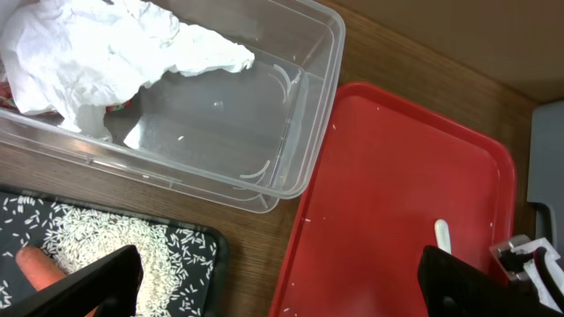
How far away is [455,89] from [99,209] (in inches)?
19.42

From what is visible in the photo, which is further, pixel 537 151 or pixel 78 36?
pixel 537 151

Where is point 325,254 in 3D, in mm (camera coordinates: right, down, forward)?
(49, 111, 331)

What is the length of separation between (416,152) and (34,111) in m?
0.431

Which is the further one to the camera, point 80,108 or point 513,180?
point 513,180

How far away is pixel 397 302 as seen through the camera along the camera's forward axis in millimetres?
342

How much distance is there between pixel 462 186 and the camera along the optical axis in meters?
0.397

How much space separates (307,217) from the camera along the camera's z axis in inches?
13.15

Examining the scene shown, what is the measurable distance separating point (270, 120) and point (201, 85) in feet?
0.287

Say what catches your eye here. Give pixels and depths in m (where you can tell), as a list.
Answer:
- clear tub (307,132)
- black tray (207,251): 0.300 m

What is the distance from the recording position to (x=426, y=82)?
0.419m

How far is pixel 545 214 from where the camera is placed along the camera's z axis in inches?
15.96

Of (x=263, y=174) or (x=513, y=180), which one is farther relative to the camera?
(x=513, y=180)

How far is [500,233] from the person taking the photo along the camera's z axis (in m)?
0.391

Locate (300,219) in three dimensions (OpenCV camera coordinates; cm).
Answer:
(1.9, 6.9, 32.7)

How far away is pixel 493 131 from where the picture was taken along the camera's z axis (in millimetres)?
434

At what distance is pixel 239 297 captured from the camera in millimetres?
302

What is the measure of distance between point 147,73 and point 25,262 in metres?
0.202
